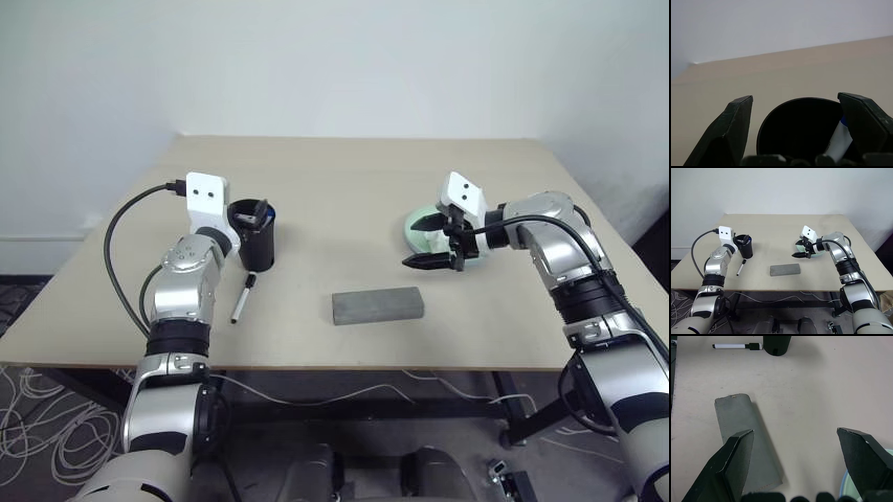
Prompt: For the log: distance between pixel (727,110) and pixel (752,44)? Give it in mm.
Response: 620mm

Prompt: Pick the nearer of pixel (846,95) and pixel (727,110).
Response: Pixel (727,110)

Prompt: which one closer to camera, pixel (734,121) or pixel (763,33)?
Response: Pixel (734,121)

Prompt: From where this photo was taken, how far away is pixel (673,63)? Give it in mm.
Response: 650mm

Prompt: What depth does the camera see pixel (752,44) at? Give it in mm.
Response: 646mm

Prompt: Camera-to-pixel (872,122) range? Give it in mm.
Response: 64mm

